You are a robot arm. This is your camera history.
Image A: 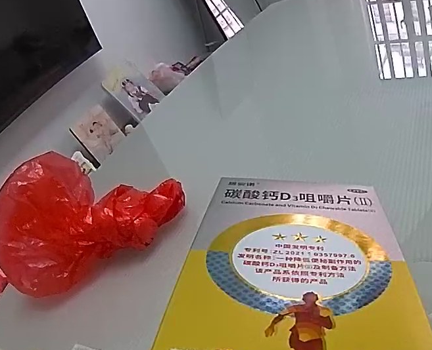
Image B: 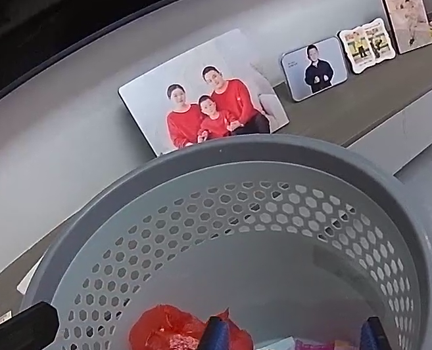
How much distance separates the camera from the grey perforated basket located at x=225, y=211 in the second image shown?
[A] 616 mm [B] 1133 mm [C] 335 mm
C
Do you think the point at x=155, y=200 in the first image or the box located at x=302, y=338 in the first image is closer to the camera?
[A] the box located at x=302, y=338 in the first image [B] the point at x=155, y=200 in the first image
A
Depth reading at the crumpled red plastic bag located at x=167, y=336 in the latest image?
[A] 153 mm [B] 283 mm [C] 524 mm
B
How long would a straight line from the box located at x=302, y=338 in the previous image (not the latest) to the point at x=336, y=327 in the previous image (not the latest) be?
9 mm
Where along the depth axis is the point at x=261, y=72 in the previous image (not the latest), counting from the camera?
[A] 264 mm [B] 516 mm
B
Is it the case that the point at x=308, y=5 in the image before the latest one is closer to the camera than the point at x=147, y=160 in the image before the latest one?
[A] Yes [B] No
B
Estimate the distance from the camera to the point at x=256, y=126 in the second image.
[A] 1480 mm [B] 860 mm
B
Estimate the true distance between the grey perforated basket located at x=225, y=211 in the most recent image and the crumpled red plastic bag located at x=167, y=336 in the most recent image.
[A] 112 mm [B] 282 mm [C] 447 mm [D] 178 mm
A
